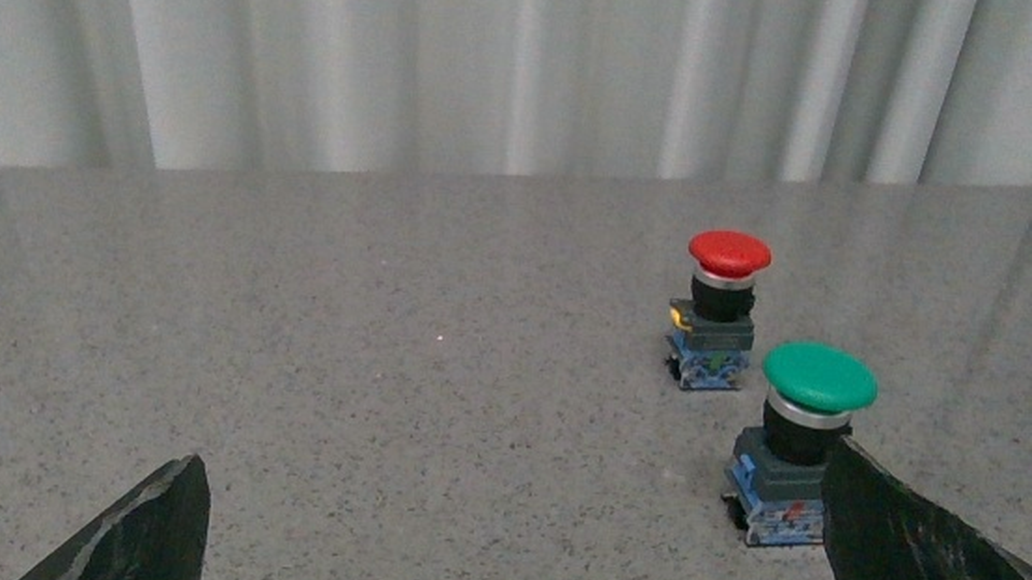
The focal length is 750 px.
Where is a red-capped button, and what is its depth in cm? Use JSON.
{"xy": [726, 254], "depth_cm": 35.5}
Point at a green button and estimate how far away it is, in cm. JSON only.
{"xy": [822, 379], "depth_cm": 26.7}
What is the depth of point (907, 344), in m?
0.431
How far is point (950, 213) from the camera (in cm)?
61.8
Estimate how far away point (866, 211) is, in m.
0.620
